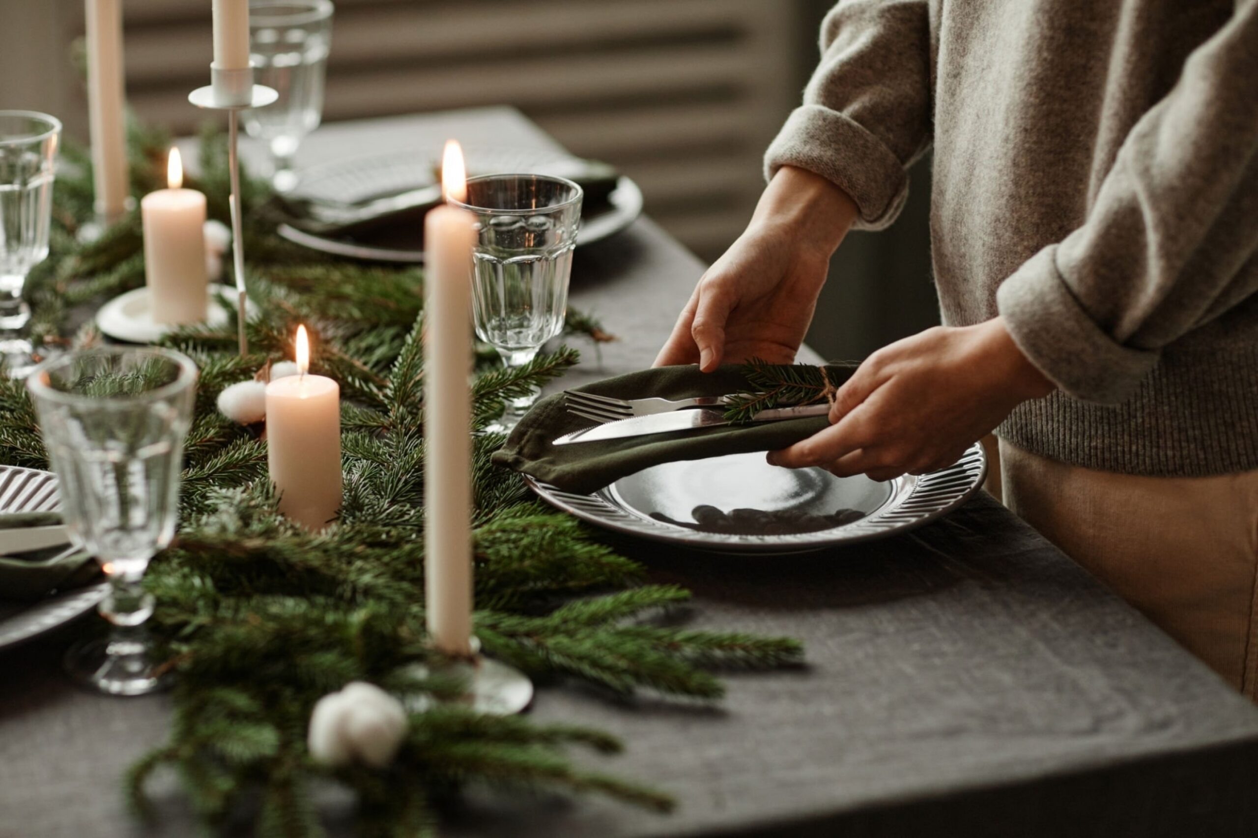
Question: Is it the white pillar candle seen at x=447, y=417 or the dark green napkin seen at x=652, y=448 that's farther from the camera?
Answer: the dark green napkin

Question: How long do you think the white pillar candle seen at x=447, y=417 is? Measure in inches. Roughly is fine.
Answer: 10 inches

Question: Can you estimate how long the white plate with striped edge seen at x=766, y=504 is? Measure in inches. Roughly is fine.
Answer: 11 inches

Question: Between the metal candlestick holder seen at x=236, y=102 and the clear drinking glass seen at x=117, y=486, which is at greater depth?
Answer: the metal candlestick holder

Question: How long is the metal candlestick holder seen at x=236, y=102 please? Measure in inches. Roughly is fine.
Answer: 7 inches

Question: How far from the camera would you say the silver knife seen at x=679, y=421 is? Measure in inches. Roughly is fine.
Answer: 48 inches

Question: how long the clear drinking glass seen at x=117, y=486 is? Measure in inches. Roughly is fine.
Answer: 7 inches

